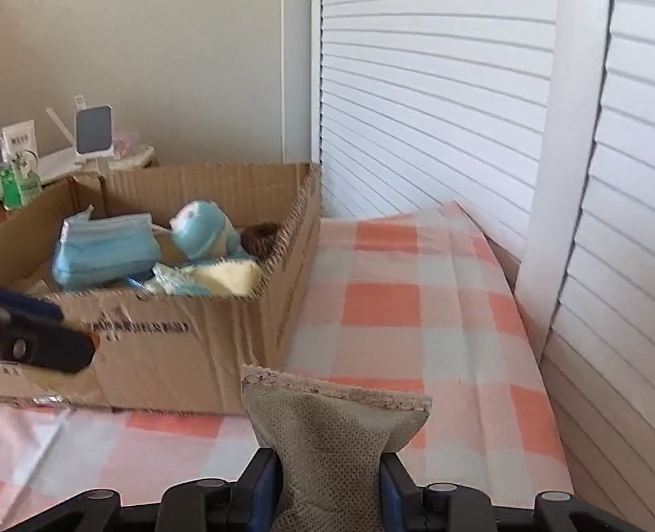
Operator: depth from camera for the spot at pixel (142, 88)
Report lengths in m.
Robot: The depth is 0.943 m.
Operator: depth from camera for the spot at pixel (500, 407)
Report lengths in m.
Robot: The depth is 0.266 m.
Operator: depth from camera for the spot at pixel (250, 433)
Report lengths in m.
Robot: The depth is 0.255 m.
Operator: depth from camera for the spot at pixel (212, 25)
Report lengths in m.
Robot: The depth is 0.929 m.
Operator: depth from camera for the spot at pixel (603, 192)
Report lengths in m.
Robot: The depth is 0.297 m.
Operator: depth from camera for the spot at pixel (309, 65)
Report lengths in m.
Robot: The depth is 0.996 m.
